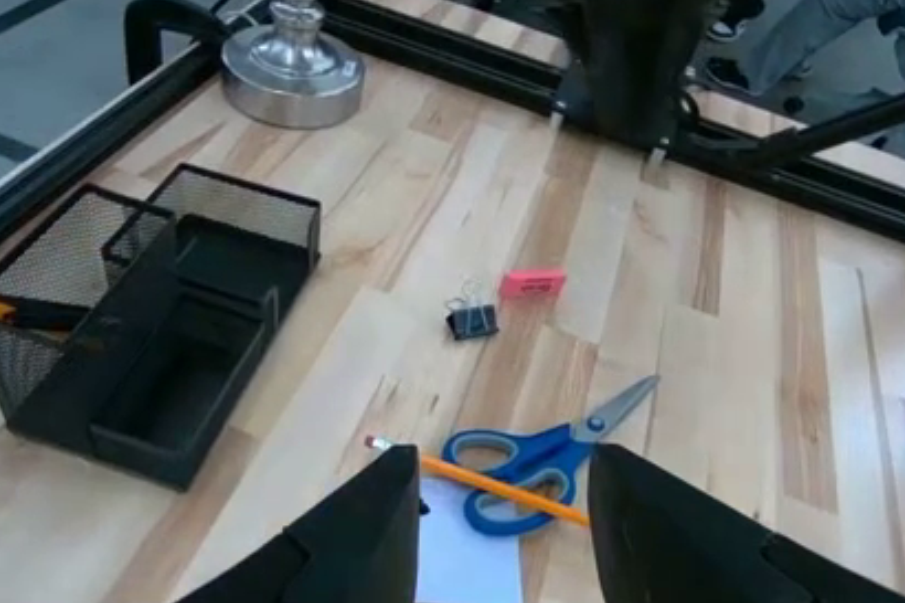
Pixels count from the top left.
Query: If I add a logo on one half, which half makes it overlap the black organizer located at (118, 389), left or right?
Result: left
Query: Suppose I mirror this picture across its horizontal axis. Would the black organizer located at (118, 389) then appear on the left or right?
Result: left
